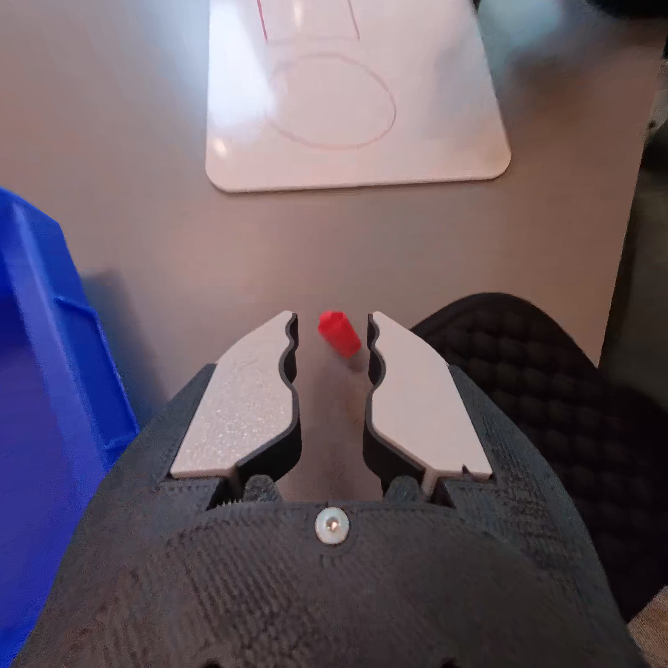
Q: Which one is closer to the lens, the surface at (349, 138) or the surface at (23, 581), in this image? Answer in a sentence.
A: The surface at (23, 581) is nearer the lens.
Q: Along the viewing direction, how far away is the surface at (596, 508) in mm? Answer in a sentence.
A: Its depth is about 150 millimetres.
Q: quick check: the surface at (636, 214) or the surface at (158, 318) closer to cam? Answer in a sentence.
A: It looks like the surface at (158, 318) is nearer.
Q: Is the surface at (382, 617) farther from the camera than the surface at (333, 305), or is it the other way around? Answer in a sentence.
A: The surface at (333, 305) is the more distant one.
